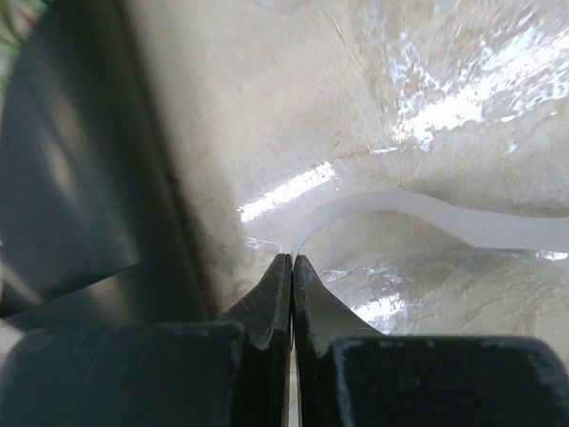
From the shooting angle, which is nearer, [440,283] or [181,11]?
[440,283]

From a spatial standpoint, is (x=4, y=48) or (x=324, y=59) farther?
(x=4, y=48)

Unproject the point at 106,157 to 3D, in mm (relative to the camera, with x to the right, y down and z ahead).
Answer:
(-91, -28, 194)

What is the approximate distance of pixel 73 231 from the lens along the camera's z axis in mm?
197

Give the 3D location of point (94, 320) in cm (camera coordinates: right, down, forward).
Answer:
(-9.7, 5.5, 19.4)

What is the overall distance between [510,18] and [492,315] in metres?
0.129

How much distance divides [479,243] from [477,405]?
0.158 meters

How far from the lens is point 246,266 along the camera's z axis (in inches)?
8.82

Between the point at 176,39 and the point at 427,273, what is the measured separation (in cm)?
19.2

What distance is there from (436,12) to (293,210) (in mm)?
115

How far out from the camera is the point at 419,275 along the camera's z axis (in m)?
0.182

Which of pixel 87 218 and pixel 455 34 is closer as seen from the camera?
pixel 455 34

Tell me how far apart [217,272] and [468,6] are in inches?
7.42

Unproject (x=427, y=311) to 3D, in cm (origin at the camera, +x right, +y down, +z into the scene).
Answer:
(7.0, 4.8, 18.2)

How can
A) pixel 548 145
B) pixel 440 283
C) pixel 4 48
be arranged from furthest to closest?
pixel 4 48 → pixel 440 283 → pixel 548 145

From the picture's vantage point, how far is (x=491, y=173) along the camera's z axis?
16.2 cm

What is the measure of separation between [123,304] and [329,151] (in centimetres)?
13.1

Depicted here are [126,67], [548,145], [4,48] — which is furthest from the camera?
[4,48]

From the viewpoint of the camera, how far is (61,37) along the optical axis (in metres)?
0.185

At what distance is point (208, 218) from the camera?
0.757 feet

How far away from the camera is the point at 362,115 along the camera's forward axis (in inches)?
7.22

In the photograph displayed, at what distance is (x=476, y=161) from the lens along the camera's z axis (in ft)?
0.539

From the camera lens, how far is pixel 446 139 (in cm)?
16.8
